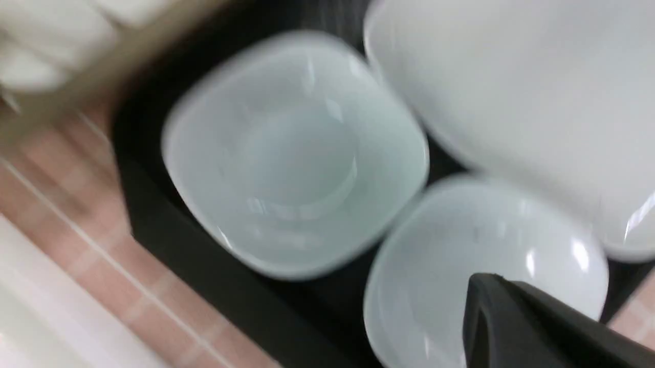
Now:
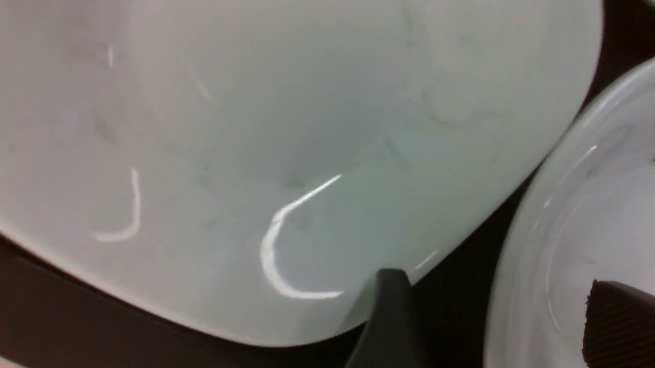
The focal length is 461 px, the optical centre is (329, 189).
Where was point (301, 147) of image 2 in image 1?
[303, 196]
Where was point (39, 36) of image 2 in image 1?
[208, 125]
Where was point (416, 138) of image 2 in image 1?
[357, 204]
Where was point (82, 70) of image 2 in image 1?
[220, 142]
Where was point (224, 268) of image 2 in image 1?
[256, 241]
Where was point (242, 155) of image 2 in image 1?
[276, 194]
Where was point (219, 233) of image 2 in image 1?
[257, 225]
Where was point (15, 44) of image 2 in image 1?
[198, 126]
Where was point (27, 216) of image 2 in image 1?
[182, 194]
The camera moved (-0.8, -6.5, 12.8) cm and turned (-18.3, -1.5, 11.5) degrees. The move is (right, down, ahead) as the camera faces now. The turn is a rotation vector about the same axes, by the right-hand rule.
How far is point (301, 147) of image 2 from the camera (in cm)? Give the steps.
In image 1: (303, 196)
Lens distortion: small
With the camera's turn undone = (303, 196) rotated by (18.3, 1.5, -11.5) degrees = (301, 50)
Shift in y = 50 - 147 = -97 px
Pixels from centre = 50 - 189 = -139 px
Depth = (focal length · move down - pixels from centre · move ahead) / shift = (461 · (-6.5) - (-139) · 12.8) / (-97) = (-2996.5 - (-1779.2)) / (-97) = -1217.3 / (-97) = 12.5 cm
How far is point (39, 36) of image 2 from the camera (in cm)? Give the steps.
In image 1: (208, 125)
Lens distortion: small
With the camera's turn undone = (208, 125) rotated by (18.3, 1.5, -11.5) degrees = (183, -8)
Shift in x = 183 - 39 = 144 px
Pixels from centre = 183 - 329 = -146 px
Depth = (focal length · move right - pixels from centre · move ahead) / shift = (461 · (-0.8) - (-146) · 12.8) / 144 = (-368.8 - (-1868.8)) / 144 = 1500 / 144 = 10.4 cm
